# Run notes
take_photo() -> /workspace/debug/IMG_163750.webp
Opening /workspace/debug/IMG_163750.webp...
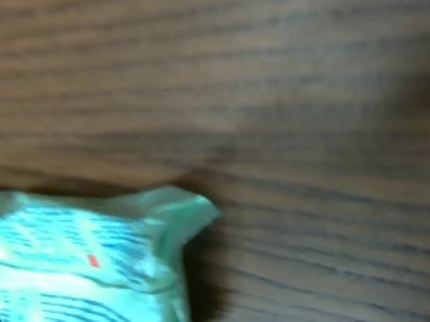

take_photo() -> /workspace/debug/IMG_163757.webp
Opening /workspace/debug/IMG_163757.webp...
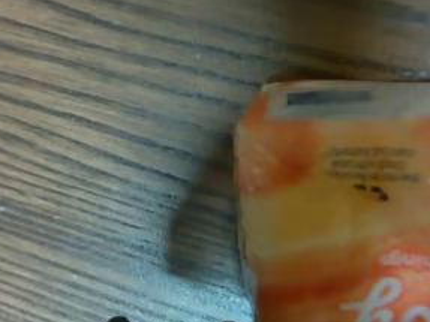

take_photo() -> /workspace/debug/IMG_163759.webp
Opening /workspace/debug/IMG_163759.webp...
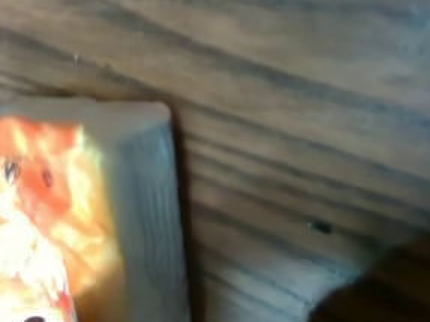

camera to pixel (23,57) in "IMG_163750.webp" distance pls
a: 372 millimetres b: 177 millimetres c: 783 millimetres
b

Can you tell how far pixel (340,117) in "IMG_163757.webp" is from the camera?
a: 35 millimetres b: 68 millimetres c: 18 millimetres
b

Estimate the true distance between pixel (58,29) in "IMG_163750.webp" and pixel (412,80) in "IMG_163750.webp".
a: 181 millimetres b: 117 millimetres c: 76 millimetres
b

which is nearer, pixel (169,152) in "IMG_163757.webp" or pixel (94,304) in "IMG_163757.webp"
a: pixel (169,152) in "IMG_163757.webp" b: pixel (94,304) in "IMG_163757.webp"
a

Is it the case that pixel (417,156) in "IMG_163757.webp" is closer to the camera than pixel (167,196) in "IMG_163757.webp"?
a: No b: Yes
b

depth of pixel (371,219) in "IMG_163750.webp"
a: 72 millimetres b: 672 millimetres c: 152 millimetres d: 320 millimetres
c

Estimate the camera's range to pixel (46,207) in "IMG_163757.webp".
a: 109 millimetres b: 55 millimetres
a

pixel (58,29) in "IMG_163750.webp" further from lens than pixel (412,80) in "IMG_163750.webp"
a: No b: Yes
b

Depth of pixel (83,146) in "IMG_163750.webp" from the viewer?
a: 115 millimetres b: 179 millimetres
b

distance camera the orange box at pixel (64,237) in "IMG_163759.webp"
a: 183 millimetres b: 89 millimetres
b

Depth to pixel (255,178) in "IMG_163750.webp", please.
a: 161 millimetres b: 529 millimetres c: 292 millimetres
a

